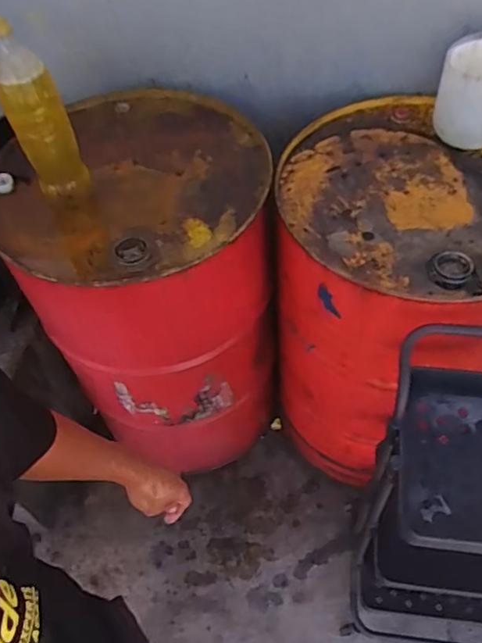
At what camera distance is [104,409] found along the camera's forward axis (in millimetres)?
1337

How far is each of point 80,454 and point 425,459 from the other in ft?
1.888

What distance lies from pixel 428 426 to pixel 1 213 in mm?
883

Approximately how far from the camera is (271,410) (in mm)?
1591

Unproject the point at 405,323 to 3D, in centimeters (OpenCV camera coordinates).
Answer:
(27.4, 0.3, 90.9)

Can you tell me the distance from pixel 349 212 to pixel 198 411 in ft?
1.938

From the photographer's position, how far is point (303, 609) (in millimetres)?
1359

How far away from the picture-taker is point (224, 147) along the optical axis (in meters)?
1.105

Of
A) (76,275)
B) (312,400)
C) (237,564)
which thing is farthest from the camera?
(237,564)

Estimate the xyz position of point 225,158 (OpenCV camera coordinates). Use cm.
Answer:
(-3.1, -32.3, 110.8)

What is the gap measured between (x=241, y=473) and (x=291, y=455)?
0.515 ft

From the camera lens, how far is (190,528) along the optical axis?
4.898 ft

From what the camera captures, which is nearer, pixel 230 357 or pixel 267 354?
pixel 230 357

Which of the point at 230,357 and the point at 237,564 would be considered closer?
the point at 230,357

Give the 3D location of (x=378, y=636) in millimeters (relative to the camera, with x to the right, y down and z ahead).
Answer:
(331, 757, 1285)

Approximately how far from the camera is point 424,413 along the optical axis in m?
0.938

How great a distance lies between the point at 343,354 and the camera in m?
1.088

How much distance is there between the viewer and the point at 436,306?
87.7 cm

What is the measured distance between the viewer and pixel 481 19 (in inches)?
48.30

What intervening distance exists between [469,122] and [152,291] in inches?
26.40

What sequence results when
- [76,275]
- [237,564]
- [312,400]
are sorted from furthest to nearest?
[237,564]
[312,400]
[76,275]

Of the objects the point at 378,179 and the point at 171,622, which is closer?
the point at 378,179

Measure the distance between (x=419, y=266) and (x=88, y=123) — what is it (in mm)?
786
